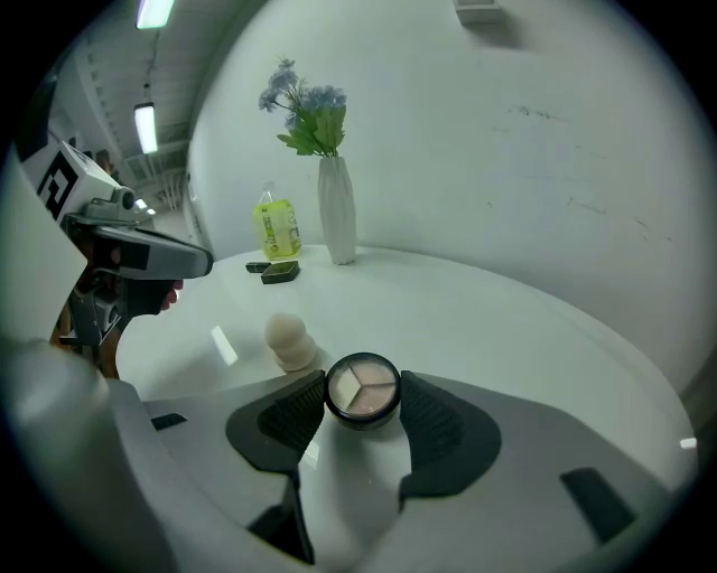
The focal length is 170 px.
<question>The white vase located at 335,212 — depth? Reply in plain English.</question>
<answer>The camera is separated from the white vase located at 335,212 by 29.6 cm.</answer>
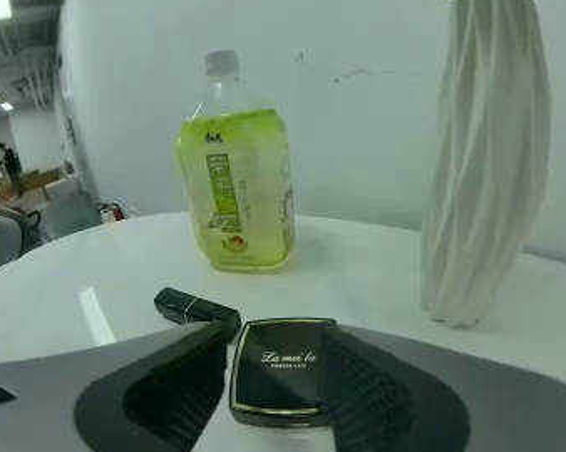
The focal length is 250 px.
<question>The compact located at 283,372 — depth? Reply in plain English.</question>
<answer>The camera is separated from the compact located at 283,372 by 13.9 cm.</answer>
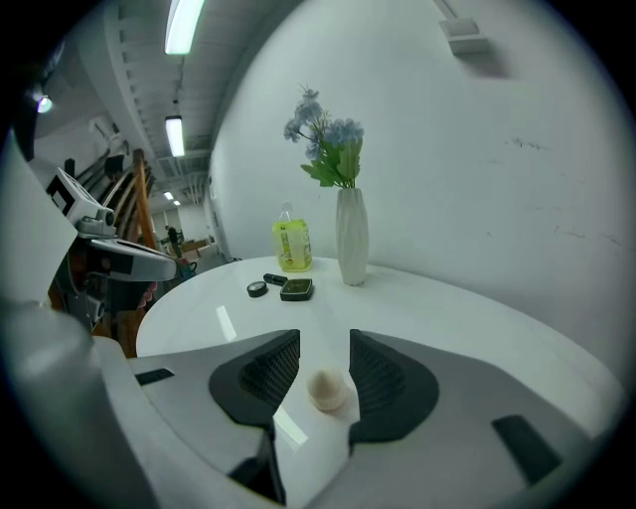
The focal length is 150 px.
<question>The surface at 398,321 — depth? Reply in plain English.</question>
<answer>The camera is separated from the surface at 398,321 by 22.8 cm.</answer>
